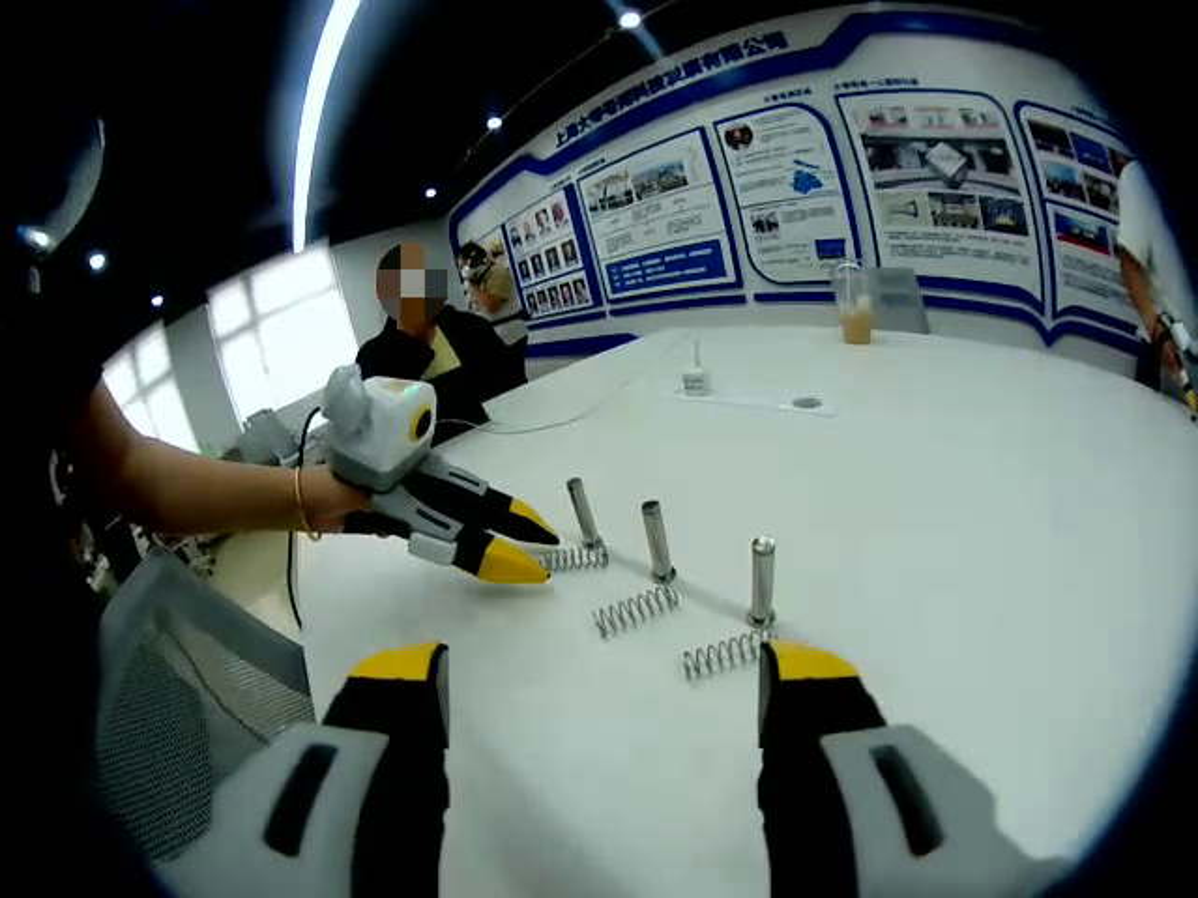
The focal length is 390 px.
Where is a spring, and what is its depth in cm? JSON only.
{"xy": [642, 607], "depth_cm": 23.7}
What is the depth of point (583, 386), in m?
0.796
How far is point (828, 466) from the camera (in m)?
0.324
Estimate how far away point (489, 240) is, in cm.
360.9
